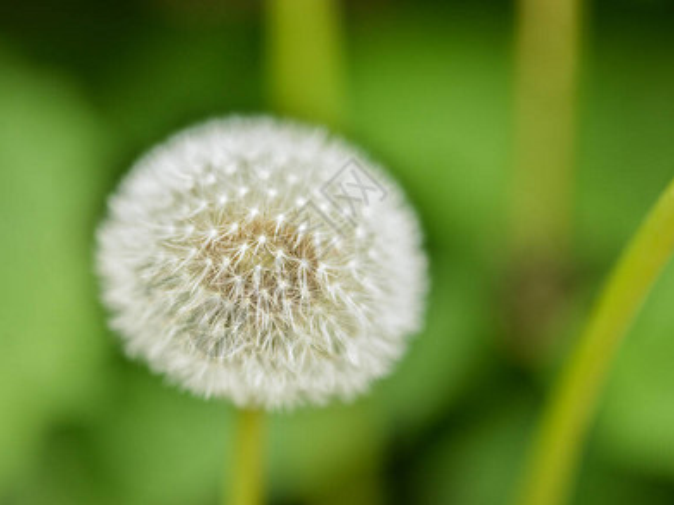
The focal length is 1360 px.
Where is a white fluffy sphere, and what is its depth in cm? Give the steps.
Location: (262, 262)
Endpoints: (104, 224), (421, 304)
Span in pixels = sqrt((421 - 104)**2 + (304 - 224)**2) = 327 px
Actual span ~ 4.4 cm
Depth = focal length * actual span / span in pixels = 1360 * 4.4 / 327 = 18.3 cm
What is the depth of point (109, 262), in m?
0.189
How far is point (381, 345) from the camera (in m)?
0.185
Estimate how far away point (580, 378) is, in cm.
19.5
